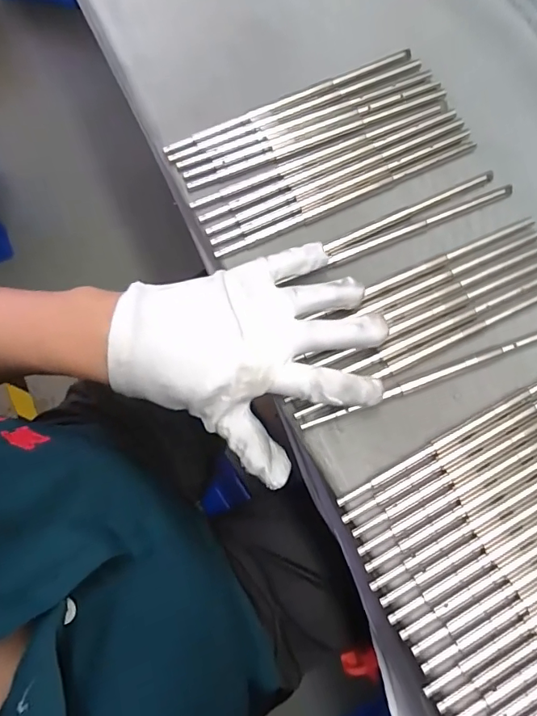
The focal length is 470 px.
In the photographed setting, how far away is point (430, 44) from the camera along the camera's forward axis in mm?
365

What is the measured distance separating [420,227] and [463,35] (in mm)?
182

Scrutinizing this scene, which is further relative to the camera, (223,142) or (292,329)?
(223,142)

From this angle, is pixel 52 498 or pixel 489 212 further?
pixel 489 212

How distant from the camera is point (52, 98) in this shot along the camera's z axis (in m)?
1.482

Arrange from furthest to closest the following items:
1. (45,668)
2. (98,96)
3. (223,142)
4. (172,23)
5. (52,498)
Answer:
(98,96)
(172,23)
(223,142)
(52,498)
(45,668)

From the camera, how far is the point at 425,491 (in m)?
0.285

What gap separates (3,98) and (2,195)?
0.966ft

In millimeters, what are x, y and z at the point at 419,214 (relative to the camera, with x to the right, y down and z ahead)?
(112, -106, 332)

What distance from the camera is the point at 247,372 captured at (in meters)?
0.280

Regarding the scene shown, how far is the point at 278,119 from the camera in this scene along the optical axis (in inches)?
14.27

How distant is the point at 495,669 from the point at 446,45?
1.459ft

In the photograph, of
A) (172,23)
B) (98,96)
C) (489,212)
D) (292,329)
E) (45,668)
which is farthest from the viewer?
(98,96)

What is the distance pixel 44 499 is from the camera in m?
0.238

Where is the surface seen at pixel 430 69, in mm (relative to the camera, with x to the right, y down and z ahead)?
(132, -231, 358)

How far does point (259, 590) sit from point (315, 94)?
0.430 metres

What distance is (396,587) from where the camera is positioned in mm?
276

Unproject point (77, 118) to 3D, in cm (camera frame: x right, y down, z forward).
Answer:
(-57.4, -73.8, 151.6)

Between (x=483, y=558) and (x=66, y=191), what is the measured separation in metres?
1.732

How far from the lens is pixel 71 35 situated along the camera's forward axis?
1372 mm

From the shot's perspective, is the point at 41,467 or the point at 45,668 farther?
the point at 41,467

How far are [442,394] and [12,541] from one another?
246 millimetres

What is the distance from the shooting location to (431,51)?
0.362 m
